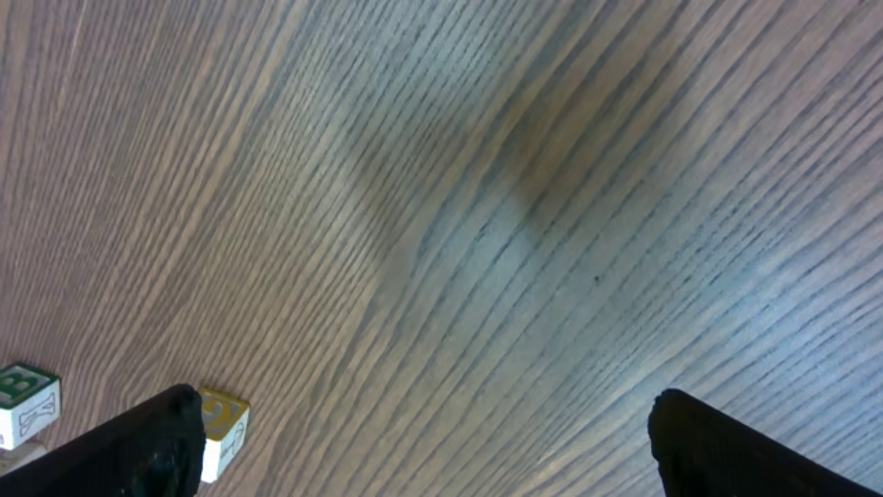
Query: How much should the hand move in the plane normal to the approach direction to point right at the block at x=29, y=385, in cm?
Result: Left by 23.7 cm; down by 10.9 cm
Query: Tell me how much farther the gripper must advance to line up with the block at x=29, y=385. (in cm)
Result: 12.7 cm
